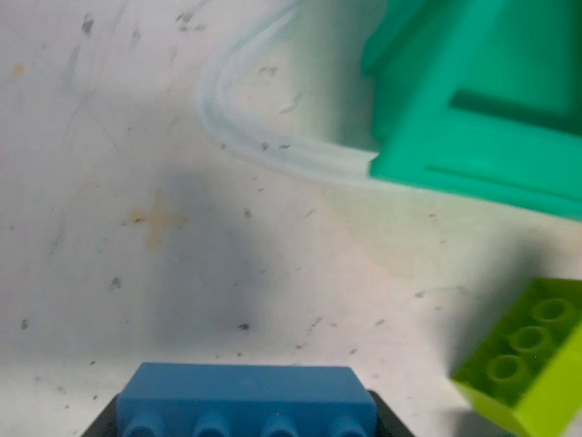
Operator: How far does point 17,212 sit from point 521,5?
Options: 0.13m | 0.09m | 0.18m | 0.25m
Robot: 0.25m
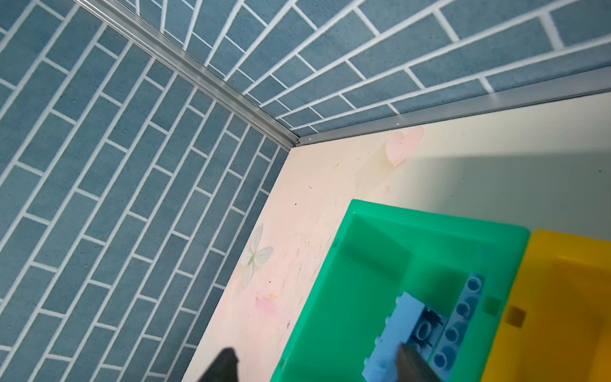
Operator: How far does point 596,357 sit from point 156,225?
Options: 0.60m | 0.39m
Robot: 0.60m
